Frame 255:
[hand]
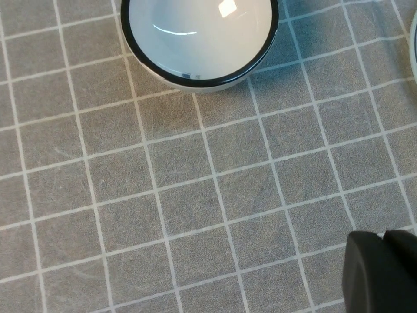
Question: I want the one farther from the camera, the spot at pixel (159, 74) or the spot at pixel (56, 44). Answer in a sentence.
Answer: That would be the spot at pixel (56, 44).

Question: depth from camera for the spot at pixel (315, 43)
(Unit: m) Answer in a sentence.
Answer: I'd say 0.336 m.

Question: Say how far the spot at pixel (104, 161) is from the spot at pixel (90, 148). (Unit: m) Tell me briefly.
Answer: approx 0.016 m

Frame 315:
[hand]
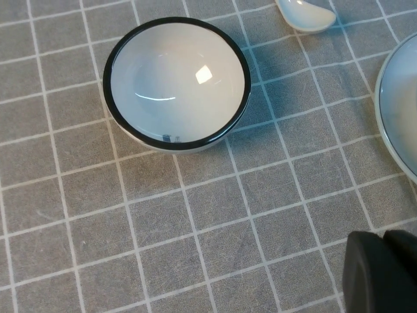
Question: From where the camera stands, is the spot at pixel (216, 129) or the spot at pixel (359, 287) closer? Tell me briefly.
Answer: Going with the spot at pixel (359, 287).

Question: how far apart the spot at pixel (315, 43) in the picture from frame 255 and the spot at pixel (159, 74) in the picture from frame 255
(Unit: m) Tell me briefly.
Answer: Roughly 0.146 m in a straight line.

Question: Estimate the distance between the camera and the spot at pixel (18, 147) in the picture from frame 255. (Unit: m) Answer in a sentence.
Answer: The depth is 0.319 m.

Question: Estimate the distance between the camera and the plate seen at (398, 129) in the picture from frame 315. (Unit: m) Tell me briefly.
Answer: Looks like 0.339 m.

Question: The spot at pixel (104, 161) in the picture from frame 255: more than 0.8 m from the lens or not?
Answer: No.

